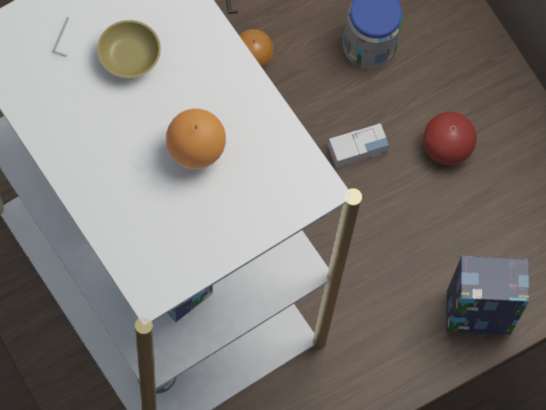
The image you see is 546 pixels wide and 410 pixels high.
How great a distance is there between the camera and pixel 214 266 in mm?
2321

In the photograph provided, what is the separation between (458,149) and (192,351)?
0.620m

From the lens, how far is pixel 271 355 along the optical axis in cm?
293.2

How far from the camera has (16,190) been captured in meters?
2.674

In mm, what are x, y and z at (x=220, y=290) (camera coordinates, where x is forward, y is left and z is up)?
(2637, 70, -115)

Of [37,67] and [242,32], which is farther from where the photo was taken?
[242,32]

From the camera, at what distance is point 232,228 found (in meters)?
2.338

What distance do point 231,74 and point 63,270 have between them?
2.194 feet

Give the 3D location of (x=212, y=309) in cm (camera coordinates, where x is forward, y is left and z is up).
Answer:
(262.8, 8.2, -14.0)

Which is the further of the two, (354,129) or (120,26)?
(354,129)

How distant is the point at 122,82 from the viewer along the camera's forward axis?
7.865 feet

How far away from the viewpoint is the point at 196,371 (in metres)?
2.918

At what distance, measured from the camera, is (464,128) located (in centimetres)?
300.2

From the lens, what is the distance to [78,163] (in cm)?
235.8

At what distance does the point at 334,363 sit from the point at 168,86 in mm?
700

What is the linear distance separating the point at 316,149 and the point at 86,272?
429 mm
